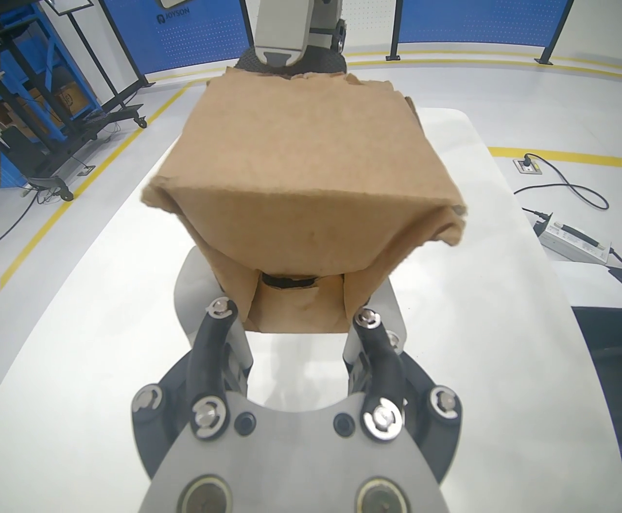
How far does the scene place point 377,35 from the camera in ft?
7.031

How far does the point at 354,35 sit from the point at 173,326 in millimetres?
3074

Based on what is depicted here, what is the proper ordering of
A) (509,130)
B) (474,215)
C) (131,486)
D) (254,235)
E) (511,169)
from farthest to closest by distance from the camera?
(509,130) > (511,169) > (474,215) > (131,486) > (254,235)

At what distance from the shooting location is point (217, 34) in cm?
226.2

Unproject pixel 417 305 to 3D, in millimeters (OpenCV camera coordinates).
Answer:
(123, 46, 235)

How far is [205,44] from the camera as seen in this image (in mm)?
2361

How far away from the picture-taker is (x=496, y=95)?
1.640 meters

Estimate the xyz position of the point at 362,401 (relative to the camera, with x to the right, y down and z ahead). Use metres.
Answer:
(0.018, 0.038, 0.062)

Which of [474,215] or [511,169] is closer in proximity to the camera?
[474,215]

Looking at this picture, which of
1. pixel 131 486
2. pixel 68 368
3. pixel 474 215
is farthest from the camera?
pixel 474 215

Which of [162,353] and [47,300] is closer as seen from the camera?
[162,353]

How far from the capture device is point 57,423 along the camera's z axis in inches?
7.63

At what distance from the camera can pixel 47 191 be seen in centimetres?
161.0

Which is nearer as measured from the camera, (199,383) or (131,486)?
(199,383)

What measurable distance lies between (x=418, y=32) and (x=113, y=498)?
11.078ft

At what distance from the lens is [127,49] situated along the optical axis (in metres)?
2.443

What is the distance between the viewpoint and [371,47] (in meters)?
2.235

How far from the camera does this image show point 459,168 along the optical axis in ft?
1.155

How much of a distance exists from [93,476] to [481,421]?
320 mm

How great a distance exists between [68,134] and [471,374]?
2831 mm

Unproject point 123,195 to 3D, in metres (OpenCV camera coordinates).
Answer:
(-1.103, -0.417, 1.434)

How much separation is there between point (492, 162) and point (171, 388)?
0.496 meters

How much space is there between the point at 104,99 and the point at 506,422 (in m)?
3.588
